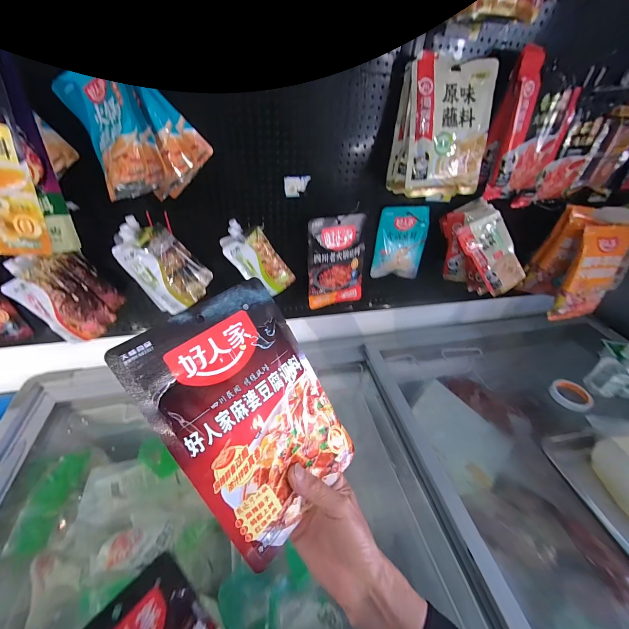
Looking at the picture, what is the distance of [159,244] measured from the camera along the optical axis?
53.3 centimetres

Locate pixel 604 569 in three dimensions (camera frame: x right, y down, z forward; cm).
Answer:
(58.4, 51.3, 58.0)

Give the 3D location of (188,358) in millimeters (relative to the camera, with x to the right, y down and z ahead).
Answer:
(-117, 41, 268)

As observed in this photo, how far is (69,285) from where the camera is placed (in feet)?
1.728

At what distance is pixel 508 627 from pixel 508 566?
0.224 metres

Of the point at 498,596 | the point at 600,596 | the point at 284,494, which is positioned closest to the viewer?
the point at 284,494

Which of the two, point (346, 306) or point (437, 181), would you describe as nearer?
point (437, 181)

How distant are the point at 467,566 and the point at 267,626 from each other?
1.150 feet

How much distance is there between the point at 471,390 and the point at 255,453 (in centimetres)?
84.1

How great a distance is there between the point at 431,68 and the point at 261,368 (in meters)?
0.565

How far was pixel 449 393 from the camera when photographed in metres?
0.912

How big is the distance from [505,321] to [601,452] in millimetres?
555

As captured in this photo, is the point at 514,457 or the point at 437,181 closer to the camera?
the point at 437,181

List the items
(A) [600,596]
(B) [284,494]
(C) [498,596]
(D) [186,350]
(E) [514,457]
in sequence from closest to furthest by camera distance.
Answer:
(D) [186,350] < (B) [284,494] < (C) [498,596] < (A) [600,596] < (E) [514,457]

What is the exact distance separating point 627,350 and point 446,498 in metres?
0.614

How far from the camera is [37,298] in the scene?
511 mm

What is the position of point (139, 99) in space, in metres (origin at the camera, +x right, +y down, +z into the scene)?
(-0.257, -0.315, 0.423)

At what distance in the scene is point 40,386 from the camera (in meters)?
0.719

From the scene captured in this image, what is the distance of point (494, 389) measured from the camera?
1332mm

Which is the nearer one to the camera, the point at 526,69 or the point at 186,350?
the point at 186,350

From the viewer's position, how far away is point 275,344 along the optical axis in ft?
1.033

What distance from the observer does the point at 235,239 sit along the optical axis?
0.603m

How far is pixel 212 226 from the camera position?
747 millimetres
